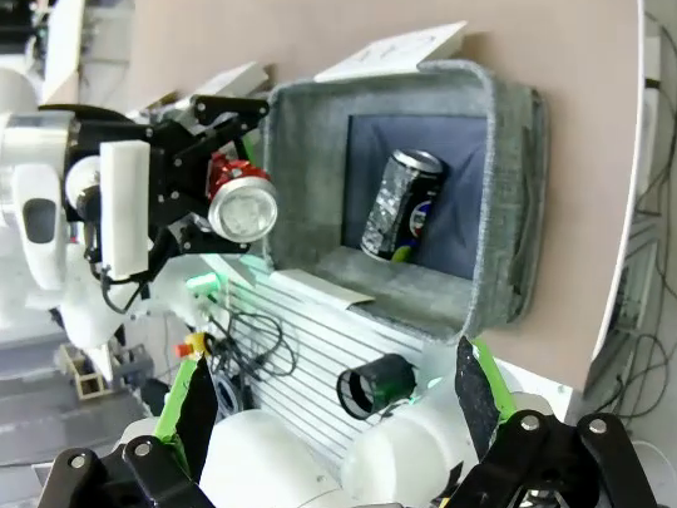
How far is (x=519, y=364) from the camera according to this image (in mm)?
419

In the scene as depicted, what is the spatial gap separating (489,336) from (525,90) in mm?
239

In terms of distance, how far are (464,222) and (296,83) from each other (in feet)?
0.732

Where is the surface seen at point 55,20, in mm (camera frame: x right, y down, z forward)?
(-1616, -1355, 2027)

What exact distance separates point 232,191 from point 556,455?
25.9 cm

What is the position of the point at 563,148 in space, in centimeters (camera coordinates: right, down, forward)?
(19.8, -9.2, 36.1)

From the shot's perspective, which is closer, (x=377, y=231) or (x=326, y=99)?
(x=377, y=231)

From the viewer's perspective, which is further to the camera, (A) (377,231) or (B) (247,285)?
(B) (247,285)

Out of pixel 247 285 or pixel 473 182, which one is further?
pixel 247 285

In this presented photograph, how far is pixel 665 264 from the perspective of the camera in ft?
3.048

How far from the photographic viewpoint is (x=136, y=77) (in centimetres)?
107.3

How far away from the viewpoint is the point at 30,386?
13.432 feet

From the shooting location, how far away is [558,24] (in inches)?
13.35

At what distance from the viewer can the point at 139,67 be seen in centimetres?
104.6

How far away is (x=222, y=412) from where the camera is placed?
1133mm

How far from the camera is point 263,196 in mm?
313

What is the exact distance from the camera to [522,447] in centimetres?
8.8

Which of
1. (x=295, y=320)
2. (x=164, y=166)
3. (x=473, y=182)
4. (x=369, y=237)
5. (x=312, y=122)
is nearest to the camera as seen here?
(x=164, y=166)

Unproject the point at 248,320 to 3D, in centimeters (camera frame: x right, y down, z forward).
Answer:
(-20.8, 15.5, 104.0)

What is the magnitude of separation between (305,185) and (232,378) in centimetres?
71.6

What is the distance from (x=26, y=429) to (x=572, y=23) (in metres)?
4.822

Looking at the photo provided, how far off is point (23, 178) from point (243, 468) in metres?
0.309

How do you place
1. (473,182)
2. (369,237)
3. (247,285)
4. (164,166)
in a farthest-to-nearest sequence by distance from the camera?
1. (247,285)
2. (369,237)
3. (473,182)
4. (164,166)
